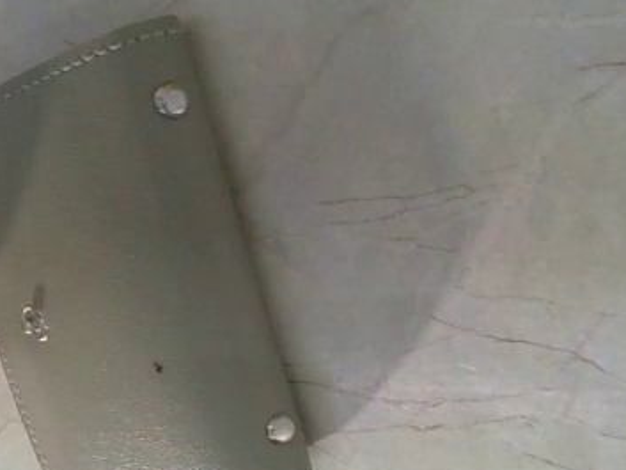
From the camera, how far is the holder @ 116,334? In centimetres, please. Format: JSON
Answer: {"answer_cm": 15.0}
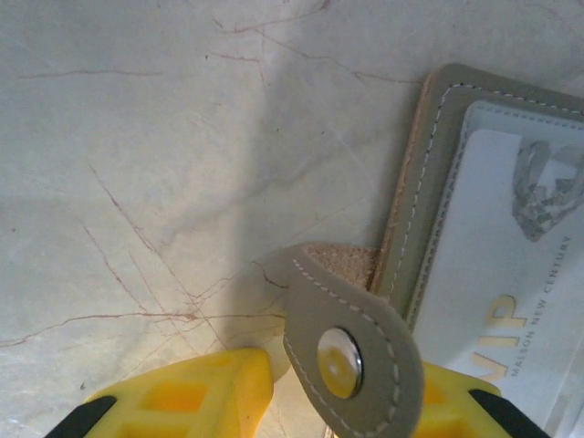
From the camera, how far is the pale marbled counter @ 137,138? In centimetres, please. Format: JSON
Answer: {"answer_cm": 6.8}
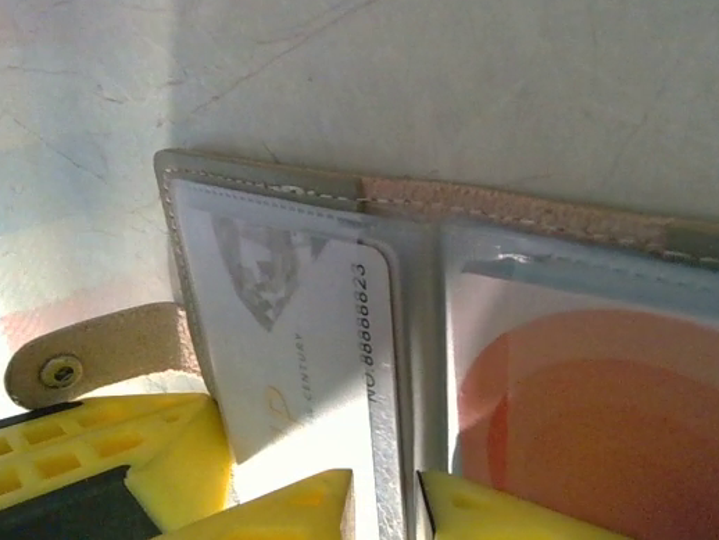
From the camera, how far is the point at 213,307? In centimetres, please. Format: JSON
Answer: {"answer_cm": 11.8}
